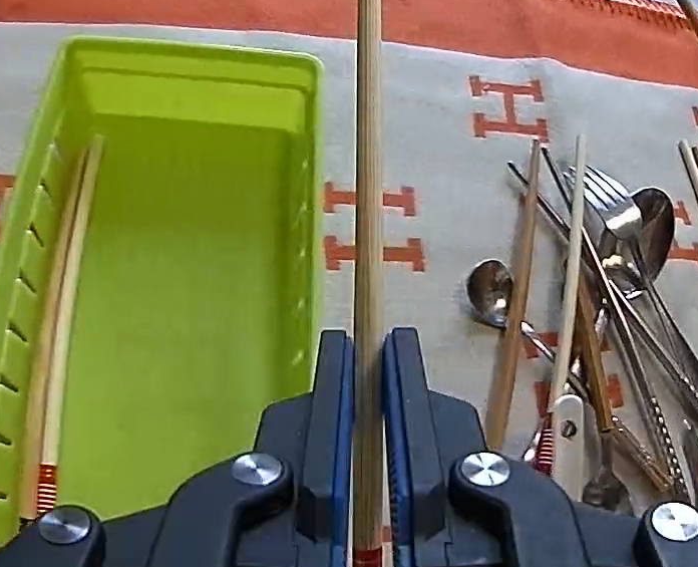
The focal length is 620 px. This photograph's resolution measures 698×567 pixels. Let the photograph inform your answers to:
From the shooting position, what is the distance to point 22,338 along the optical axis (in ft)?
0.699

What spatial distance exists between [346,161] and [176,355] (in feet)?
0.408

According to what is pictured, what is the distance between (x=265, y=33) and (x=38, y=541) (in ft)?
0.988

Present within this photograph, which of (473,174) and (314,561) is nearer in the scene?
(314,561)

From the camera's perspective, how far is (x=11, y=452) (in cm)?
19.7

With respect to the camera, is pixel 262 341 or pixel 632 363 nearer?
pixel 262 341

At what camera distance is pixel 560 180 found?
0.315 meters

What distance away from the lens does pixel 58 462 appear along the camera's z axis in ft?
0.686

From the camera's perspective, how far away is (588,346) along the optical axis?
26.6cm

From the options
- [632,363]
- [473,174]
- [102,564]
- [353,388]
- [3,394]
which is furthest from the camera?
[473,174]

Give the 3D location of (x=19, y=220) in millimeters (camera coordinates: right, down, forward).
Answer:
(-122, -20, 204)

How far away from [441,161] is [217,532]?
0.257m

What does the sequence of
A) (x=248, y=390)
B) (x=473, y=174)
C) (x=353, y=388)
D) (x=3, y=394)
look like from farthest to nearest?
(x=473, y=174)
(x=248, y=390)
(x=3, y=394)
(x=353, y=388)

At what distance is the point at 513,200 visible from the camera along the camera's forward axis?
30.4 centimetres

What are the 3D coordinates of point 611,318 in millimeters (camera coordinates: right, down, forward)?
(129, 20, 285)

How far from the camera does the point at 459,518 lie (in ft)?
0.265

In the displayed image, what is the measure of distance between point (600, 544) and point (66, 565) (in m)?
0.068

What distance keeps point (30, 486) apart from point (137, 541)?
159 millimetres

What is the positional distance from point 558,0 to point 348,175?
22.5cm

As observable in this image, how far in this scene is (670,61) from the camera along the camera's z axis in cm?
38.6

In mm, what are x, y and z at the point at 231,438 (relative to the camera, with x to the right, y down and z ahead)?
(-45, 60, 230)

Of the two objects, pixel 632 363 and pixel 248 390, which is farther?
pixel 632 363

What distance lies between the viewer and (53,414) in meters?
0.213
